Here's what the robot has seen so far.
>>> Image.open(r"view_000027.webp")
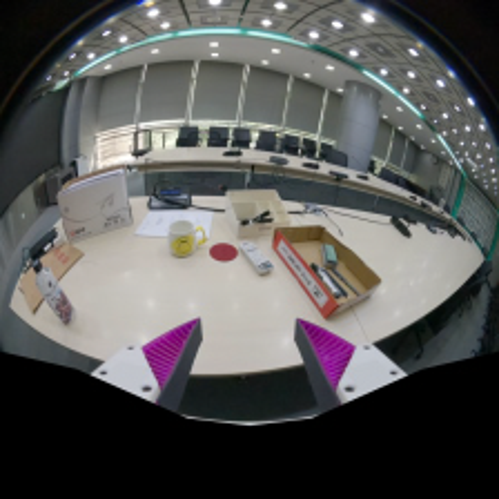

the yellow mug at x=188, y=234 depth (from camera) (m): 0.539
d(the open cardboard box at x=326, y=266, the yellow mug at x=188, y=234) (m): 0.449
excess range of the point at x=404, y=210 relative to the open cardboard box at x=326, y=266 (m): 2.196
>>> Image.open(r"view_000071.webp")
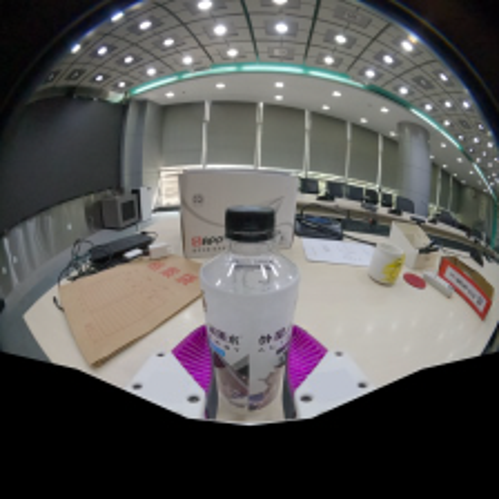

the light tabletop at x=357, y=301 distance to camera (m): 0.342
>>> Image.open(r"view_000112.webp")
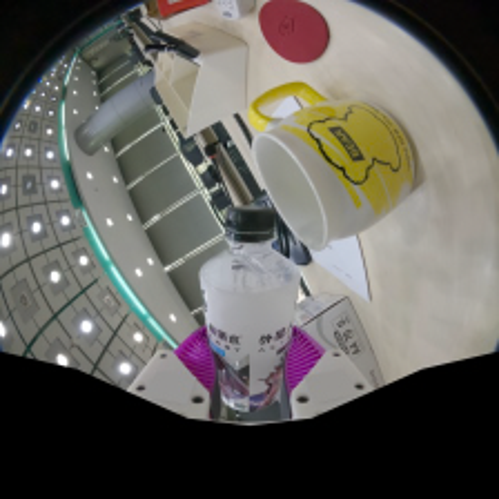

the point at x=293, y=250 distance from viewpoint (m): 0.483
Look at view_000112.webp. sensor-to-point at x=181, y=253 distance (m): 4.979
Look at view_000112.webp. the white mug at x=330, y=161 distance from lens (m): 0.081
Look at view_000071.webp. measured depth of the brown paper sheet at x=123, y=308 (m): 0.275
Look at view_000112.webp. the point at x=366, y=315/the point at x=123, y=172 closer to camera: point at x=366, y=315
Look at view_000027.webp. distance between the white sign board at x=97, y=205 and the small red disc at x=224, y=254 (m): 0.524
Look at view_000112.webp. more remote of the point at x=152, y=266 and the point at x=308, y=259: point at x=152, y=266
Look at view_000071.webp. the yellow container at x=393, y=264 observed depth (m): 0.368
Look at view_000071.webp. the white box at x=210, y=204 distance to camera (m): 0.455
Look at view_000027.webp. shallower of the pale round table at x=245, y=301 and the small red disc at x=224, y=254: pale round table
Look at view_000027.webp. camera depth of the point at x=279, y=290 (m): 0.526
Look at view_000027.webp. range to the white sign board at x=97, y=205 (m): 0.538
